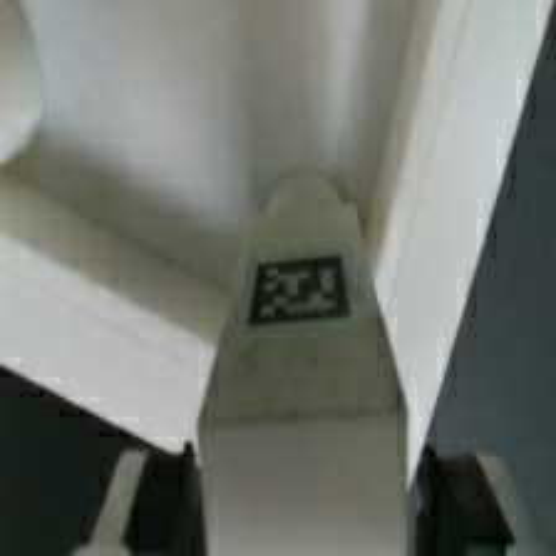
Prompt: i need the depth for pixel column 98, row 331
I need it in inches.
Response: roughly 5.0 inches

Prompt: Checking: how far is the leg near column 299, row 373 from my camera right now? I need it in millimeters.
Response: roughly 65 millimeters

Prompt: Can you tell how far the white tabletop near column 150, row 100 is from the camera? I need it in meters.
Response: roughly 0.136 meters

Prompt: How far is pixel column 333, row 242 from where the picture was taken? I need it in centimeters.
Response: roughly 10.2 centimeters

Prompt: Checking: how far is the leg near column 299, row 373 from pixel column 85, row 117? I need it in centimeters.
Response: roughly 11.0 centimeters

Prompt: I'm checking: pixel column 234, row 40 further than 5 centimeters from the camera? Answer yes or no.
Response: yes

